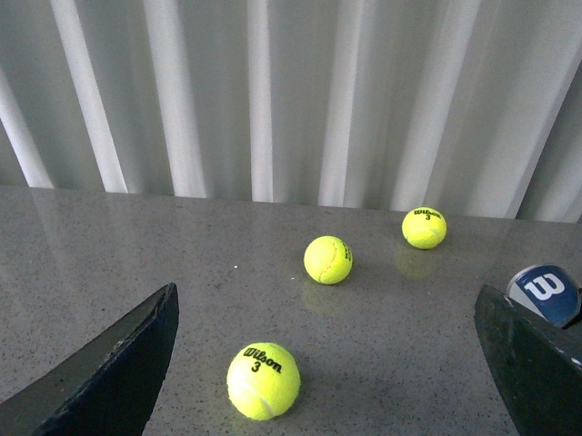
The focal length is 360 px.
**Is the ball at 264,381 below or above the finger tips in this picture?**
Below.

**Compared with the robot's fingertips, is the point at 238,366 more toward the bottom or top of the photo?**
Bottom.

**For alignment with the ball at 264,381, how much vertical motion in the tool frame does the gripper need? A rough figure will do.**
Down: 8 inches.

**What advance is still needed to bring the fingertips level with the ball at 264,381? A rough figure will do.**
Around 5 inches.

